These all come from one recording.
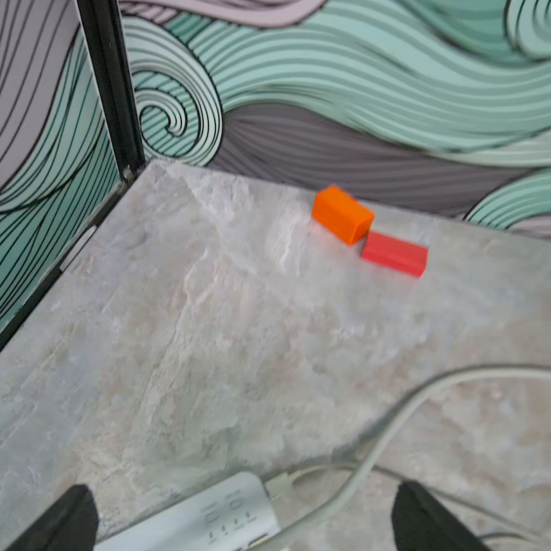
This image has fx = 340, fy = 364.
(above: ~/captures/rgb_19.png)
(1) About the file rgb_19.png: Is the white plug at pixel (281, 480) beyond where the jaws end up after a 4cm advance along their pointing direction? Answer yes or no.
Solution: Yes.
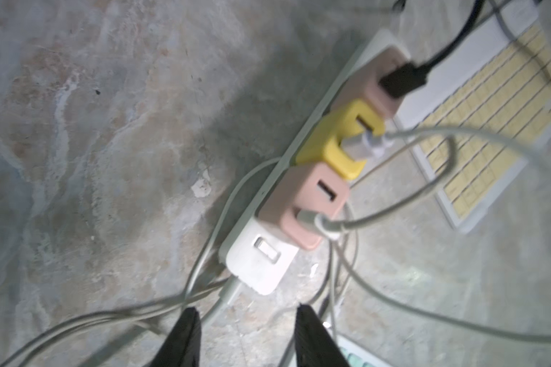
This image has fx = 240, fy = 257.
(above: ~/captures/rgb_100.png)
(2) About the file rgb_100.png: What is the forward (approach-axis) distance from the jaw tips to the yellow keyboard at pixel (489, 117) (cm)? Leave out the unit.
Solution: 19.6
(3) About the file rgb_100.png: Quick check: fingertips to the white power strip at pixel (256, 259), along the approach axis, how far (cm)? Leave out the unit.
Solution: 5.6
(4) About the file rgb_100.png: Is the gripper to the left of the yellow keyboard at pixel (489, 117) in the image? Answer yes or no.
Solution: Yes.
